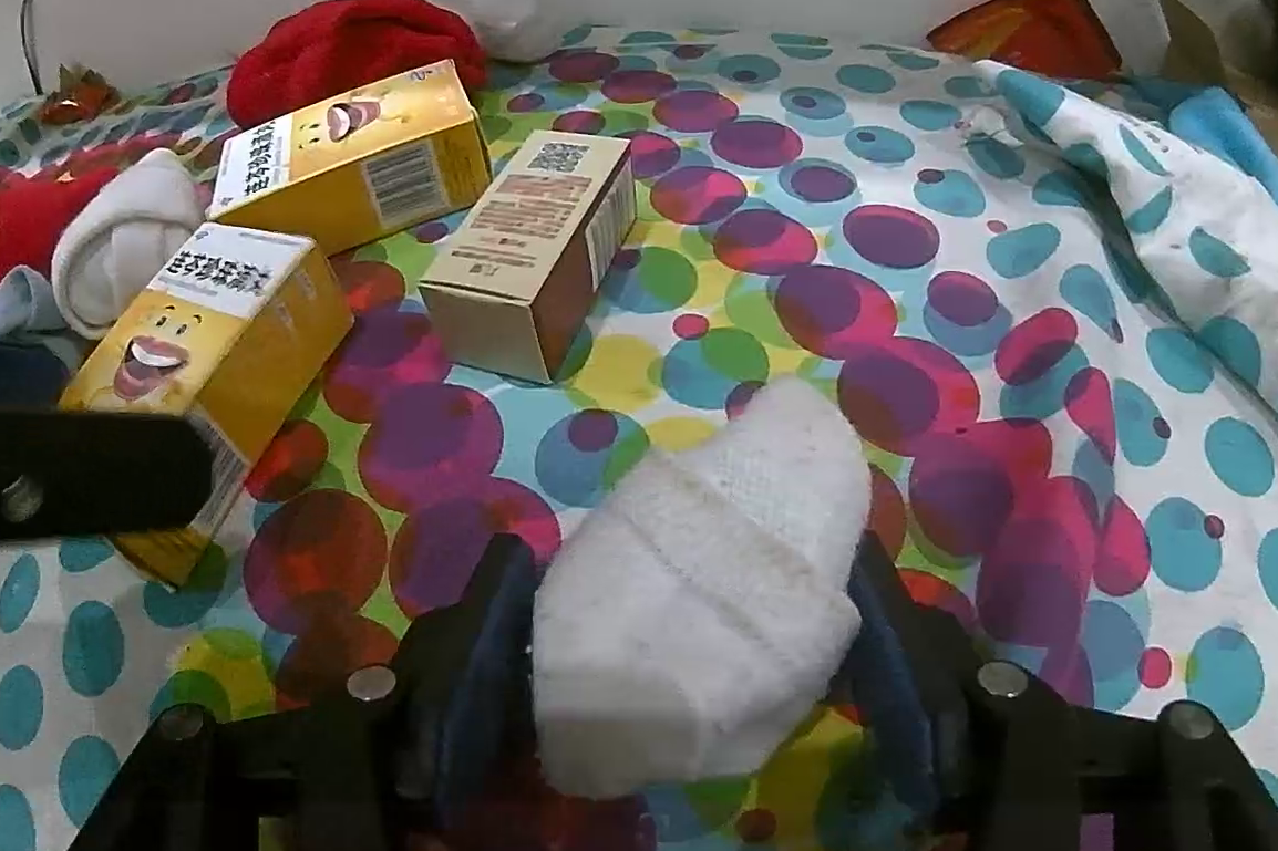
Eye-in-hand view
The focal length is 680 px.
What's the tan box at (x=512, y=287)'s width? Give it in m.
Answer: 0.03
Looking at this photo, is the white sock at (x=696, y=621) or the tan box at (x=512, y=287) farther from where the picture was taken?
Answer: tan box
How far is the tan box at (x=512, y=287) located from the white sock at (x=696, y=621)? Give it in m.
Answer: 0.08
